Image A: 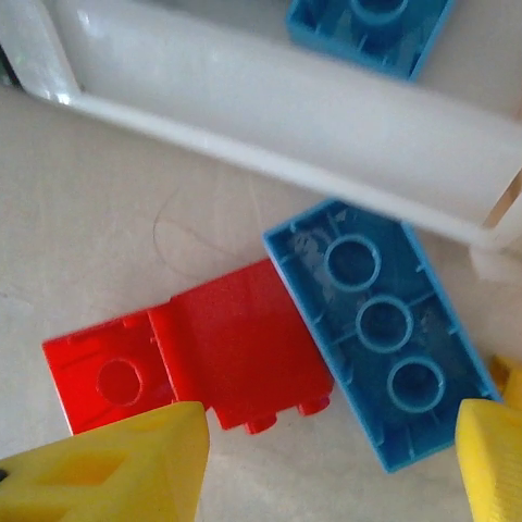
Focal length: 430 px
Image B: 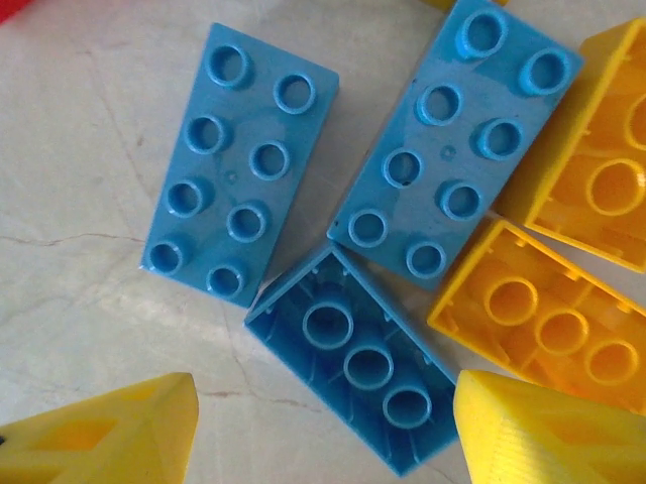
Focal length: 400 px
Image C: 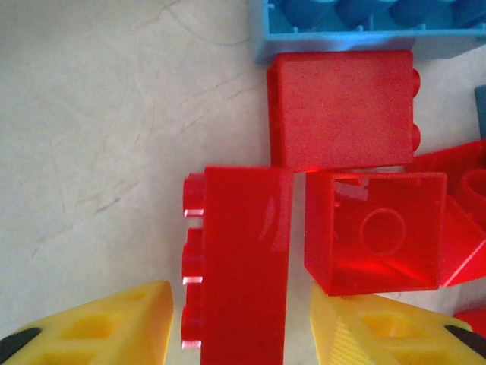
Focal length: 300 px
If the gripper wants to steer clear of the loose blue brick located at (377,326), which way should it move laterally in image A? left
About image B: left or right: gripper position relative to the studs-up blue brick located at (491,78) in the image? left
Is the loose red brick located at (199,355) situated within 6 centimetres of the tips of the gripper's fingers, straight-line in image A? Yes.
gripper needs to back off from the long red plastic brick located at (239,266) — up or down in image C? down
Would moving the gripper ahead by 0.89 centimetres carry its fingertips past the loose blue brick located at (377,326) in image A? No.
